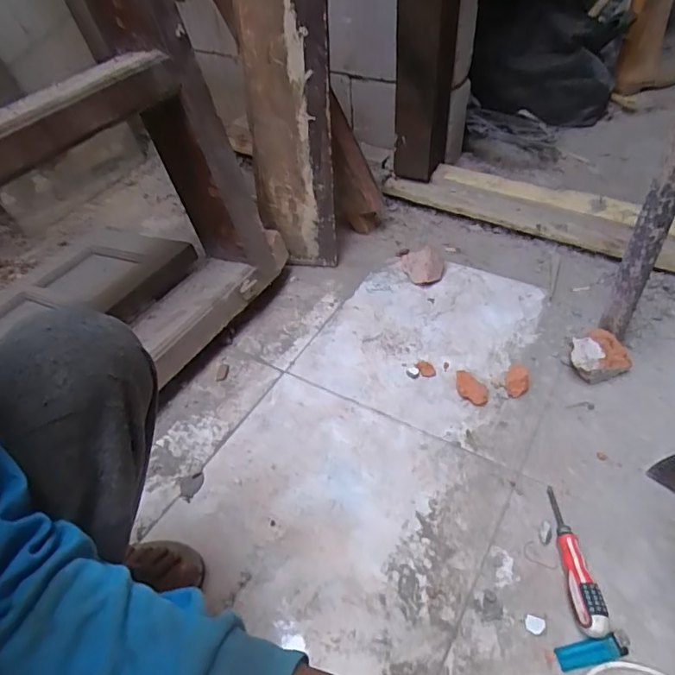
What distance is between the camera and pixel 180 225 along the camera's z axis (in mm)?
1257

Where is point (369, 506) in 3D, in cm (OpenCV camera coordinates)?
(4.4, 22.7, 71.7)

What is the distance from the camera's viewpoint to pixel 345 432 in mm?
803

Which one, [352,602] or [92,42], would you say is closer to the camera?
[352,602]

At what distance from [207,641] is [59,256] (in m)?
1.081

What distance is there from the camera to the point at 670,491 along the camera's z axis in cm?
69.6

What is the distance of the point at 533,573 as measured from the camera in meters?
0.646

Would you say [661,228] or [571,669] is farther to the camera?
[661,228]

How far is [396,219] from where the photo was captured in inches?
46.71

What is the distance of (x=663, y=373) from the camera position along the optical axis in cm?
84.1

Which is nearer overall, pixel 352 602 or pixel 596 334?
pixel 352 602

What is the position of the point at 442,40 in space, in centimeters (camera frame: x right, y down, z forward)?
(20.1, -56.9, 101.8)

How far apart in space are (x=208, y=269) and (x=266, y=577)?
54.5cm

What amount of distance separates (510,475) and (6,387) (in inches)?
24.41

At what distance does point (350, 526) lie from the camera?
69.9cm

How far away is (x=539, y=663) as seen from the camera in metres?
0.574

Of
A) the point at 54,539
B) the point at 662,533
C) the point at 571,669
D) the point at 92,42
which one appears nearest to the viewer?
the point at 54,539

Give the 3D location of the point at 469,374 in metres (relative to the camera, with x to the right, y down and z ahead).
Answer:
(0.213, 0.059, 0.856)

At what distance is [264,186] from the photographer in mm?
1015

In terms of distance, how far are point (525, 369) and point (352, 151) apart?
0.544 meters

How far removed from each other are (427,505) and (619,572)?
236mm

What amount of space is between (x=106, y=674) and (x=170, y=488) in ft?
1.523

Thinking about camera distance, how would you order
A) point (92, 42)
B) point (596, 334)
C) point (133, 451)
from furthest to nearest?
point (92, 42), point (596, 334), point (133, 451)
